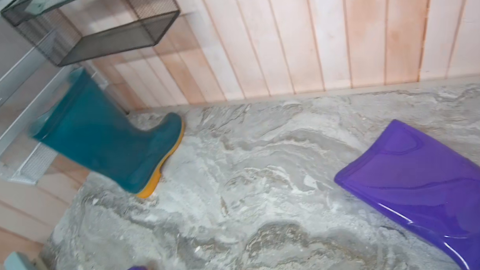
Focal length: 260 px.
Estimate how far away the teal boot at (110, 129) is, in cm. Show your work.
Real size ≈ 24.2 cm
Edge pixels: (60, 102), (165, 159)
Size in pixels = √((165 - 60)² + (159 - 102)²) = 119 px
Depth = focal length · real size / size in pixels = 260 · 24.2 / 119 = 52.9 cm
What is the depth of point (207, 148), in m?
0.673
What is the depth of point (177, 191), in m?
0.631
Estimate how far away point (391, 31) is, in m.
0.501
